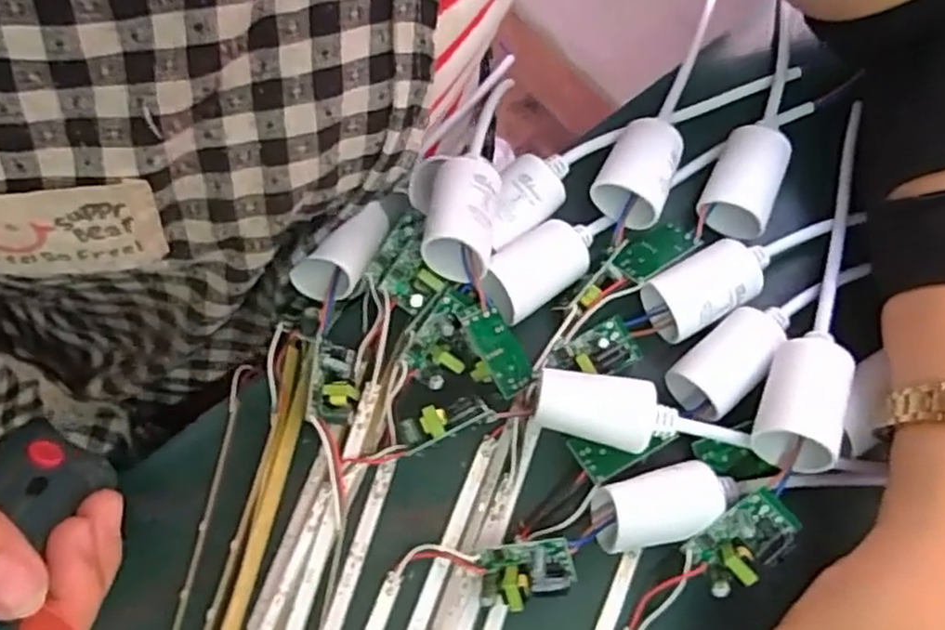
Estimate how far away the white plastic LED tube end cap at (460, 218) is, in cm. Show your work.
Endpoints: (472, 156), (451, 280)
Real size ≈ 5.0 cm
Size in the image = √((472 − 451)² + (280 − 156)²) = 126 px
Focal length ≈ 740 px
Distance = focal length × real size / size in the image = 740 × 5.0 / 126 = 29.4 cm
